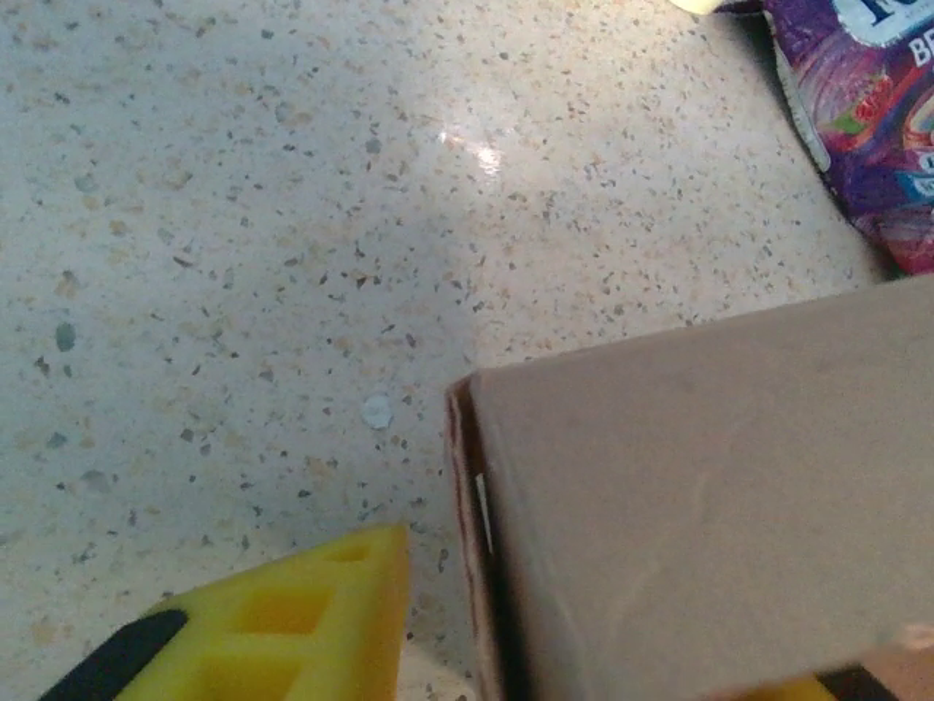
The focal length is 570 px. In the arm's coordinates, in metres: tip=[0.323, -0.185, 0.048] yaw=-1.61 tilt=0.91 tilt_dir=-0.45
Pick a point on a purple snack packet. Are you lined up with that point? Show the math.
Purple snack packet: pixel (854, 59)
Going straight down, the gripper lands at: (396, 555)
Gap right in the picture ~ 0.172 m
Gap up in the picture ~ 0.190 m
Picture right, in the arm's axes = (cos(yaw), sin(yaw)) = (cos(-1.61), sin(-1.61)) = (-0.039, -0.999)
Picture up, in the arm's axes = (-sin(yaw), cos(yaw)) = (0.999, -0.039)
Move = gap right * picture right + gap up * picture up = 0.172 * (-0.039, -0.999) + 0.190 * (0.999, -0.039) = (0.183, -0.179) m
Target = tip + move = (0.323, -0.185) + (0.183, -0.179) = (0.506, -0.364) m
Distance to move = sqrt(0.183**2 + (-0.179)**2) = 0.256 m
Lined up (within 0.02 m)? 0.256 >= 0.02, so no
